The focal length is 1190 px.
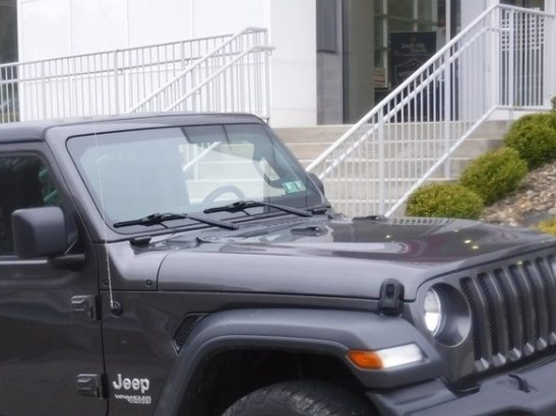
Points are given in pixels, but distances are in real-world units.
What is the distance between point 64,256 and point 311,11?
14.4m

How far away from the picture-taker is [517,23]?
46.3 feet

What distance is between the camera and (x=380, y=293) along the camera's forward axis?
14.5ft

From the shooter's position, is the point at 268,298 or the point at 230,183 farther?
the point at 230,183

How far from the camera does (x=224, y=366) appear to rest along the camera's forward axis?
4.89 m

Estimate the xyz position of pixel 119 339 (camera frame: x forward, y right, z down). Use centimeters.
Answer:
(505, -68, 56)

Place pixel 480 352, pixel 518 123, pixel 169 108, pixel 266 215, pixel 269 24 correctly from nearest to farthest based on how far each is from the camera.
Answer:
pixel 480 352 → pixel 266 215 → pixel 518 123 → pixel 169 108 → pixel 269 24

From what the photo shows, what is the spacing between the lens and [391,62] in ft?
65.3

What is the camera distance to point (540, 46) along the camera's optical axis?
14315 mm

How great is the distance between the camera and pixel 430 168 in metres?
12.3

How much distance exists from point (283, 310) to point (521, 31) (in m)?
10.2

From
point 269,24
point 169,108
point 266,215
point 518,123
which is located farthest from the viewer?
point 269,24

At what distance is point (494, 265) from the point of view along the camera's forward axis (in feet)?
15.9

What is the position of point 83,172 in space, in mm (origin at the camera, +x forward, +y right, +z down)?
(5363, -874, -159)

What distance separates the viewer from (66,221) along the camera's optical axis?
5.22 metres

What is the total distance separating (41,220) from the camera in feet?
16.3

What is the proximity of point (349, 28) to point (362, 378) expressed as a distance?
52.3 feet

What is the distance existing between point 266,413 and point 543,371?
114 centimetres

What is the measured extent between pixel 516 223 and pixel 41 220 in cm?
657

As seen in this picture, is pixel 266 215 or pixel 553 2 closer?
pixel 266 215

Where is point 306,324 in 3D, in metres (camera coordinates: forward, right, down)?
(4.48, 0.11, 0.44)

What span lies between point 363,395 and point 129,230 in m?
1.33

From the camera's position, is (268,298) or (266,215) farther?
(266,215)
